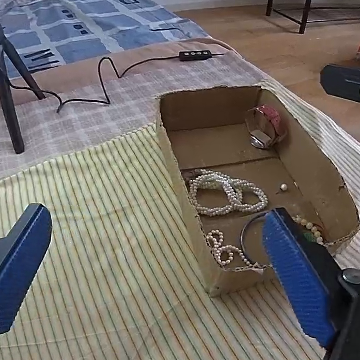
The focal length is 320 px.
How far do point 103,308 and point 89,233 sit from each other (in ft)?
0.289

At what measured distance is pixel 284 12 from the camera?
6.118 ft

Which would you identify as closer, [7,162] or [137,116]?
[7,162]

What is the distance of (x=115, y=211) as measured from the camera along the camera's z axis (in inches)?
13.88

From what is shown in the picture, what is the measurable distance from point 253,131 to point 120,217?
221mm

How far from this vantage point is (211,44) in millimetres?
683

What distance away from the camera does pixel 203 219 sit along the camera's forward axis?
35.0 cm

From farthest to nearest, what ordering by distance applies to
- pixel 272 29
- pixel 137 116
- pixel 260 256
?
1. pixel 272 29
2. pixel 137 116
3. pixel 260 256

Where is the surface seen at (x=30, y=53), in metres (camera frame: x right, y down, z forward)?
(-0.351, -0.290, 0.646)

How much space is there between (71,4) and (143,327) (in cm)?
101.6

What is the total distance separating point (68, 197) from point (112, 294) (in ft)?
0.433

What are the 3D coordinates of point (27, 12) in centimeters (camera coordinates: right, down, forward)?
(-49.7, -53.6, 84.9)

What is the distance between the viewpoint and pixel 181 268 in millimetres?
313

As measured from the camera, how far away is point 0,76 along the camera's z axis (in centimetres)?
36.5

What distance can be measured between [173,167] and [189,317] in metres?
0.157

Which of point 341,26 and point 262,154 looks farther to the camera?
point 341,26

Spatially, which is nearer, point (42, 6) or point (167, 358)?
point (167, 358)

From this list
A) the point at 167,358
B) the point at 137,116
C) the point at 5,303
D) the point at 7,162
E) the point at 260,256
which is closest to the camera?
the point at 5,303

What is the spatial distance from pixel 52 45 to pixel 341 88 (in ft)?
2.331

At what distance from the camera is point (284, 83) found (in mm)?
1224

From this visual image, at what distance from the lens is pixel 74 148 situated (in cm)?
41.4

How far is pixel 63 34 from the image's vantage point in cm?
72.2

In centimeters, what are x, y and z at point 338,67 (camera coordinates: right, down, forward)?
(9.3, -6.1, 16.0)
